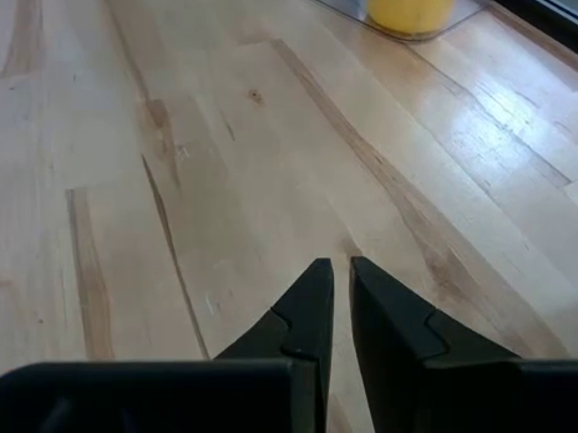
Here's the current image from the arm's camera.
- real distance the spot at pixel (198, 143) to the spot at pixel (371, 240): 0.123 metres
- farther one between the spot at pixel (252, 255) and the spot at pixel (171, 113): The spot at pixel (171, 113)
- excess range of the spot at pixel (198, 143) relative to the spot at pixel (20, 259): 0.052 metres
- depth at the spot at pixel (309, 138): 0.261 metres
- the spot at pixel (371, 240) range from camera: 0.212 metres
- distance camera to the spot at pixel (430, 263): 0.203 metres
